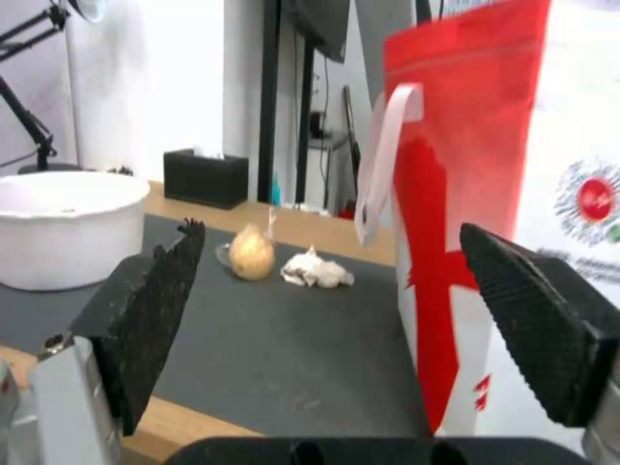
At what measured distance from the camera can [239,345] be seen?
388 millimetres

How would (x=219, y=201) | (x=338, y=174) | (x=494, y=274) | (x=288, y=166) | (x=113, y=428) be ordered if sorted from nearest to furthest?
(x=113, y=428), (x=494, y=274), (x=219, y=201), (x=288, y=166), (x=338, y=174)

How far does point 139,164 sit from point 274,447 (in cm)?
113.5

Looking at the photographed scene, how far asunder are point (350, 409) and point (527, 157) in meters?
0.24

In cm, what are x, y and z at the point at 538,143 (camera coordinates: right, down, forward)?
(15.7, -4.3, 21.3)

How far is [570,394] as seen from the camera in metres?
0.07

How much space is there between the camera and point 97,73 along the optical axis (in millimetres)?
998

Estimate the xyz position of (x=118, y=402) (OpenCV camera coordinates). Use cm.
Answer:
(-4.5, 3.1, 7.4)

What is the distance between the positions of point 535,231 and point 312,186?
1.82 metres

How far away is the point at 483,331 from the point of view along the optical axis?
0.23 metres

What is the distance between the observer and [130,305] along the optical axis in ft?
0.25

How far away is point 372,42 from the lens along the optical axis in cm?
179.5

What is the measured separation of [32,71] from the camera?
99.4 cm

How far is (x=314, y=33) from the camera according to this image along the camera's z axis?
1.11 meters

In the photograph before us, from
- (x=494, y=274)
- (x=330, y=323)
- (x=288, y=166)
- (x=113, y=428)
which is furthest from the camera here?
(x=288, y=166)

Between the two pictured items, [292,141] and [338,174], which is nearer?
[292,141]

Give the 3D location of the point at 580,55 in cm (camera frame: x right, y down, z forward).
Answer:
(17.8, -8.4, 20.5)

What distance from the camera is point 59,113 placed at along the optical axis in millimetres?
1011

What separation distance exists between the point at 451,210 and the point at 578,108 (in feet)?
0.30

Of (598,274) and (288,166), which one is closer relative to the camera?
(598,274)

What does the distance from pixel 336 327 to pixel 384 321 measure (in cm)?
7.7

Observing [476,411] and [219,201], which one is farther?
[219,201]

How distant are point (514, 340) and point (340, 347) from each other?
1.066 ft
